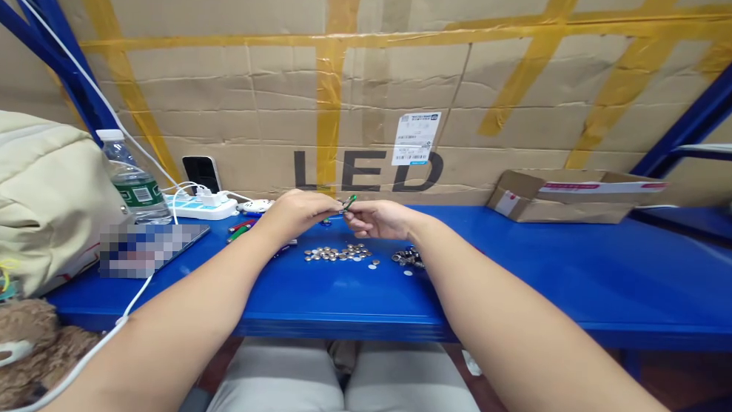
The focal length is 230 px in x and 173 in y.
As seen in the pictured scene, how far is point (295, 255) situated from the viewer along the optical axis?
1.107 ft

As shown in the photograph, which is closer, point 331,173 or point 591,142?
point 331,173

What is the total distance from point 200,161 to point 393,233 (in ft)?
1.706

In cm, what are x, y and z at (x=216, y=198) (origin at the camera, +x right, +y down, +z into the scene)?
(-31.0, -2.4, 43.6)

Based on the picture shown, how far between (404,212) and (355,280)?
0.136m

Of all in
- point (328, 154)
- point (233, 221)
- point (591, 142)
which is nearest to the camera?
point (233, 221)

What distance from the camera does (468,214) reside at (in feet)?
2.139

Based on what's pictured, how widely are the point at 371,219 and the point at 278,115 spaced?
33.0cm

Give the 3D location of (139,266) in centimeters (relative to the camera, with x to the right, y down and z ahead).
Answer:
(-32.9, 11.5, 26.8)

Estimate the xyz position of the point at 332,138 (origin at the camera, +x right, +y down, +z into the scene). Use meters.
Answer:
(-0.072, -0.186, 0.504)

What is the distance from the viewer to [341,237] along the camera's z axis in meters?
0.408

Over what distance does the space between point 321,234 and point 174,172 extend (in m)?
0.396

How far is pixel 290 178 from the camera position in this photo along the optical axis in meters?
0.538

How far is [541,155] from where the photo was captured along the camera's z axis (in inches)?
24.03

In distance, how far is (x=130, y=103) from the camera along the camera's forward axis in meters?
0.381

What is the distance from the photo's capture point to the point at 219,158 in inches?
18.85

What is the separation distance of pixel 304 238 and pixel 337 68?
39.6cm

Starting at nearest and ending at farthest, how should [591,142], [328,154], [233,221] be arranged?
[233,221] < [328,154] < [591,142]

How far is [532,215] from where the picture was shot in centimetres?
56.2

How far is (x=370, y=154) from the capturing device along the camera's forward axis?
1.770ft

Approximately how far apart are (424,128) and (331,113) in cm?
19.1

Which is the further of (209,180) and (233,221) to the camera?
(209,180)

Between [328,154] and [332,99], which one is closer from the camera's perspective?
[332,99]
